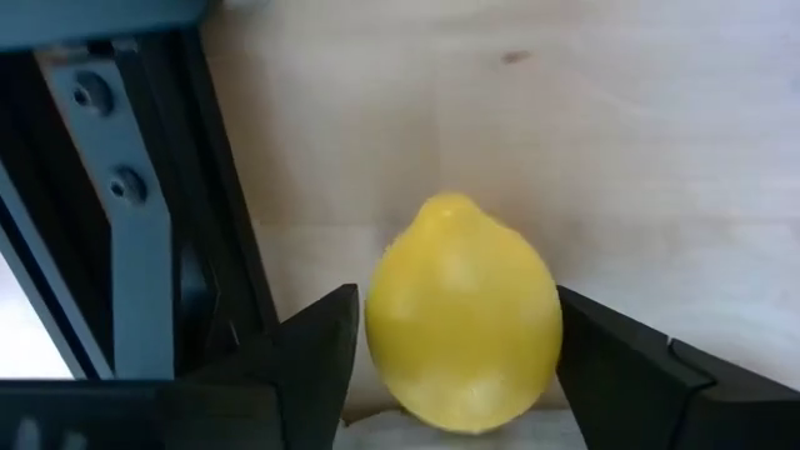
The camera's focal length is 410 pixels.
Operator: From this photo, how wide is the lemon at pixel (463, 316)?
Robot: 44 millimetres
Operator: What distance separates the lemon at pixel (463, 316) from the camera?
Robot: 81 millimetres
